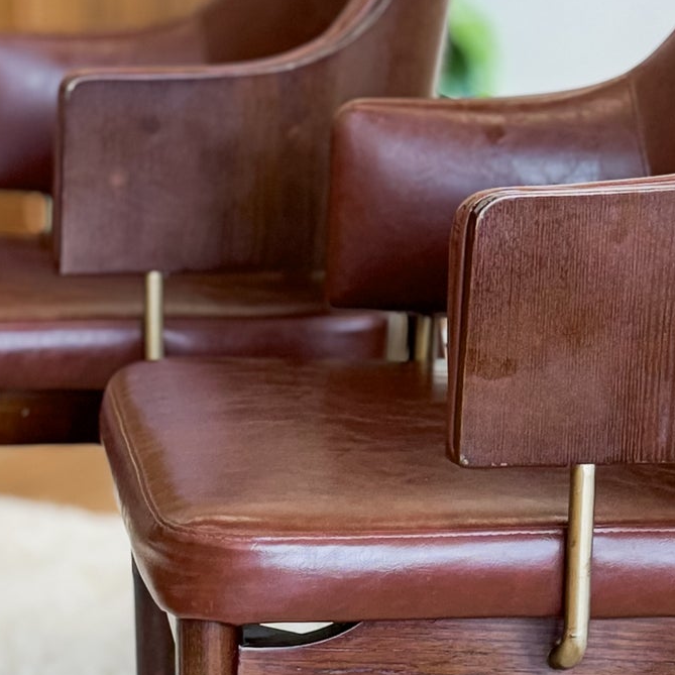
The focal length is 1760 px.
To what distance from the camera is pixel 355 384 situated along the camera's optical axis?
124 centimetres

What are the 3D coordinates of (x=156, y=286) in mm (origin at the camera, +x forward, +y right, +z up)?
(1452, -146, 41)

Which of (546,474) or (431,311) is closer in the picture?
(546,474)

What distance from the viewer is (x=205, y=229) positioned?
148 cm

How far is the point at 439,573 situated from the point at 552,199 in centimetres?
21

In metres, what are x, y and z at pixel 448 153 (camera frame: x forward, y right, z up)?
(1.29, 0.08, 0.13)

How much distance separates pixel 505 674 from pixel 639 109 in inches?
21.4

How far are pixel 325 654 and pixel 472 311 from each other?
21 centimetres

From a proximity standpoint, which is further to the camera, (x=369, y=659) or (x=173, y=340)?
(x=173, y=340)

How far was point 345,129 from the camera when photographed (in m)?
1.28

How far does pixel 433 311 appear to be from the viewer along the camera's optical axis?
134 centimetres

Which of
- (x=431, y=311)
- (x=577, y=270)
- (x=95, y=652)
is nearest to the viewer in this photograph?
(x=577, y=270)

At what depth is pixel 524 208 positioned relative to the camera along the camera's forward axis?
0.90 m

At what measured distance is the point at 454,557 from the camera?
955 mm

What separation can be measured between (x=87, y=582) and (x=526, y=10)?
65.3 inches

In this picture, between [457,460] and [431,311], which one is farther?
[431,311]

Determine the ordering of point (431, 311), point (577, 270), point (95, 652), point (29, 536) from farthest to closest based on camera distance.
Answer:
point (29, 536)
point (95, 652)
point (431, 311)
point (577, 270)

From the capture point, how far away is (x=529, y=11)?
3.32 meters

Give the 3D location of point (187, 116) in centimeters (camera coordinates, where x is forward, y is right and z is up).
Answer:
(147, -12, 18)

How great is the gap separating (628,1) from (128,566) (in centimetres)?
161

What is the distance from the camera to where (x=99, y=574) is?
2.11m

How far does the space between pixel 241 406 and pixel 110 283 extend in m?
0.46

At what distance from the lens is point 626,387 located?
3.06ft
